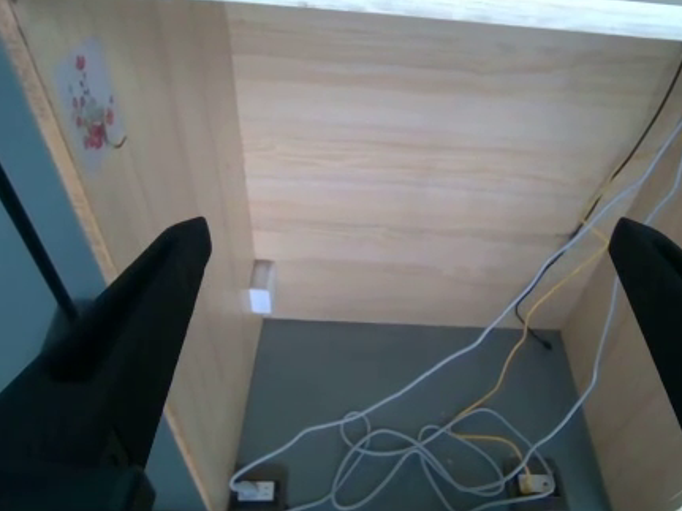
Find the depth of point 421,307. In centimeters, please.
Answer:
116.1
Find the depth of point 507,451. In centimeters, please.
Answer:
102.6
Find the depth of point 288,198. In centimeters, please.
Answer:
94.6
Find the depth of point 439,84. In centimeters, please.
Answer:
78.2
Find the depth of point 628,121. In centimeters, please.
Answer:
81.4
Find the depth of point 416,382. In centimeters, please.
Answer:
111.0
